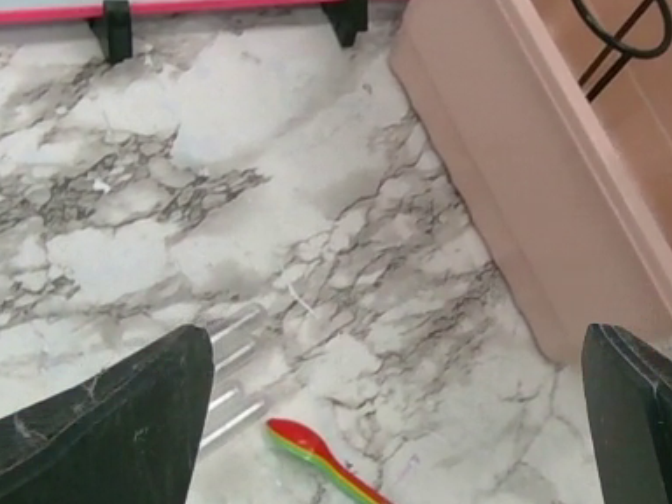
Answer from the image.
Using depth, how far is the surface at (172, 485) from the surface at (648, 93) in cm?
51.4 cm or so.
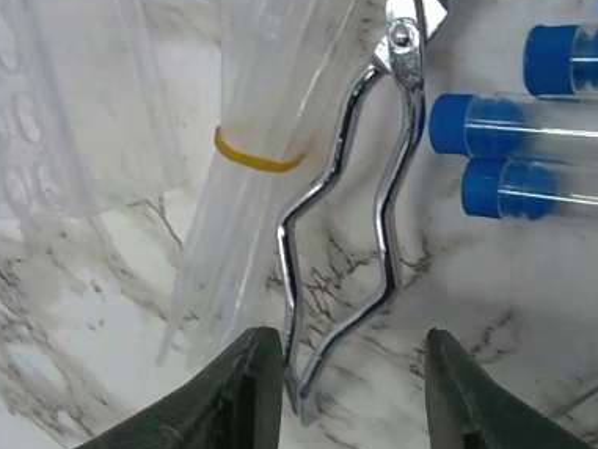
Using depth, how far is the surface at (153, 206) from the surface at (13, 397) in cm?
17.0 cm or so.
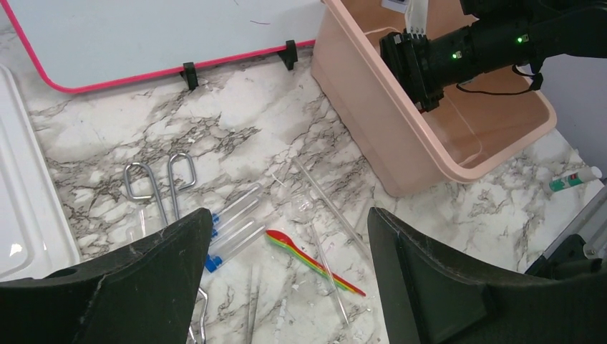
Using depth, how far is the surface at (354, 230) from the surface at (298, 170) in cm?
10.9 cm or so.
